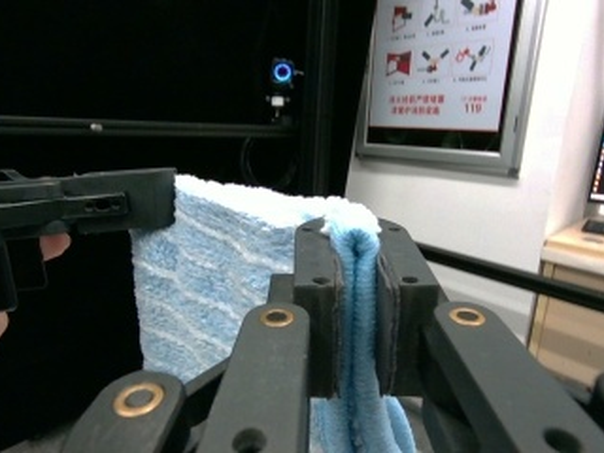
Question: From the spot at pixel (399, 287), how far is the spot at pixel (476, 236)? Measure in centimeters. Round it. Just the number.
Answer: 140

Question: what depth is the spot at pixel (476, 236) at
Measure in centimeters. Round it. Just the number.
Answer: 135

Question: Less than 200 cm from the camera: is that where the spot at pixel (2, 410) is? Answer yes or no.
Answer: yes

